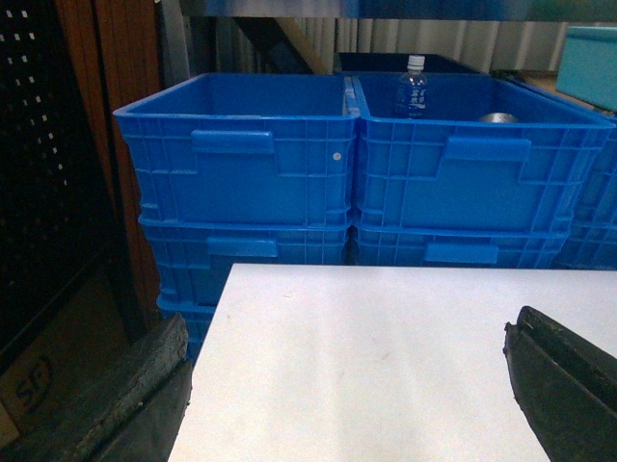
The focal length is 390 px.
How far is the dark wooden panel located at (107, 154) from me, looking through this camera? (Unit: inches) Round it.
Somewhere near 35in.
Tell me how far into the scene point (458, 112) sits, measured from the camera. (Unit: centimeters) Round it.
Approximately 86cm.
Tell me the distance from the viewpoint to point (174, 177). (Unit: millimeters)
Looks like 523mm.
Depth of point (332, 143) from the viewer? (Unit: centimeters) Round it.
Roughly 50cm from the viewpoint.
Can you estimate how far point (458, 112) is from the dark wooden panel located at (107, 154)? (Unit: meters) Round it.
Looks like 0.81m.
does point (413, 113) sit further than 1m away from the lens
No
